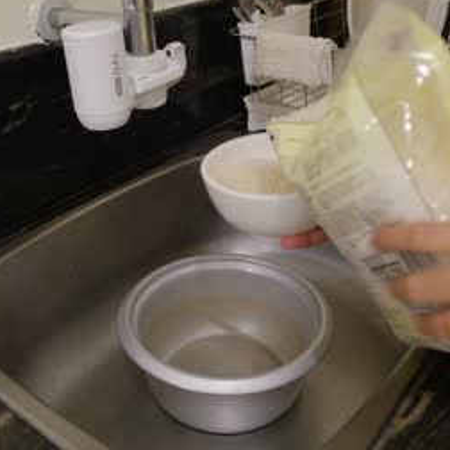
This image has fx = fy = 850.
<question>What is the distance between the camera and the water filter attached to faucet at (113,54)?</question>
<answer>84.3 cm</answer>
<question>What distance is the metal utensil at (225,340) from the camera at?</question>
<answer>101.0 cm</answer>
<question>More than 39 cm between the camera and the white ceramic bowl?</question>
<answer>Yep</answer>
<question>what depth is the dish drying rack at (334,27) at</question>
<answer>136.3 cm</answer>
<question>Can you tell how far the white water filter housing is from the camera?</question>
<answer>84.1 cm</answer>
